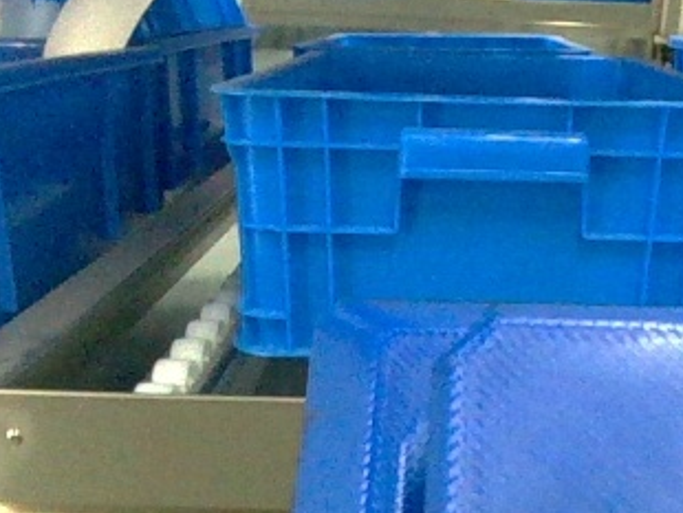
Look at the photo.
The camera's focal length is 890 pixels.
What's the distance to pixel (540, 186) from the camera position? 49.2 centimetres
Depth comparison between pixel (503, 408) and pixel (479, 203): which is farther? pixel (479, 203)
Depth-wise, pixel (203, 243) or pixel (34, 472): which comes first? pixel (34, 472)
camera to pixel (36, 245) distance pls 64.0 centimetres
Pixel (448, 263) — depth? 51.4 centimetres
If I drew a straight line from pixel (479, 203) to pixel (36, 245), how long would it be? 31.4 centimetres
